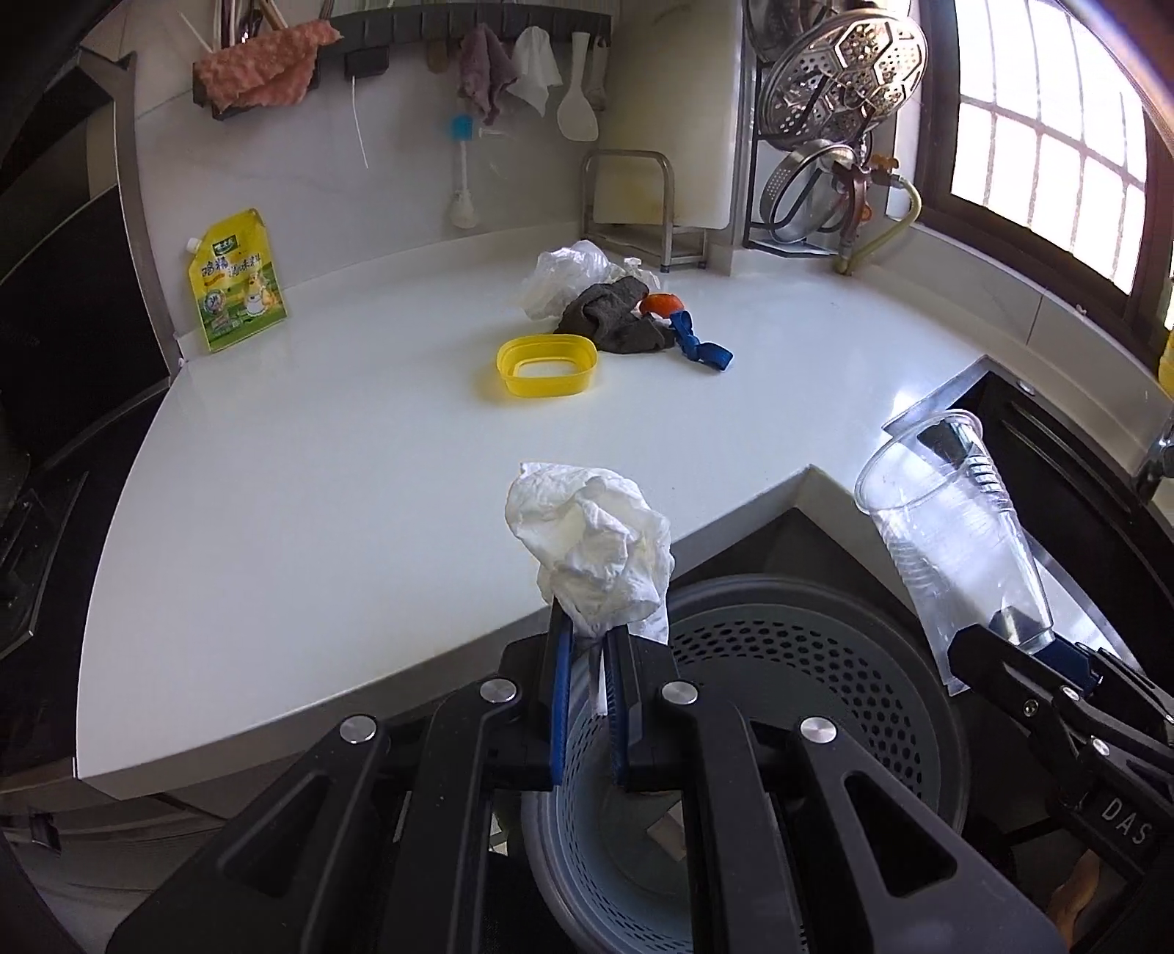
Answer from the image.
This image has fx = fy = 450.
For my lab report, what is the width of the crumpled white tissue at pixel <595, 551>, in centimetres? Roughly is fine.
Close to 4 centimetres.
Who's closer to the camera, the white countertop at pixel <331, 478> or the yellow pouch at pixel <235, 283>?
The white countertop is closer to the camera.
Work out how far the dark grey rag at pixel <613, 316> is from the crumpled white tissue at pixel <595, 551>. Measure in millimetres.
I'd say 283 millimetres.
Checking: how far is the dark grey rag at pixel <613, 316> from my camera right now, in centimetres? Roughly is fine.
Depth: 34 centimetres.
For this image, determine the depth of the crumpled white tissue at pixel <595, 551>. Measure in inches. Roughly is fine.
Roughly 4 inches.
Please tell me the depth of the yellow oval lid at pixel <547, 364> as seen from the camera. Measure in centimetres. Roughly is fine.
Approximately 34 centimetres.
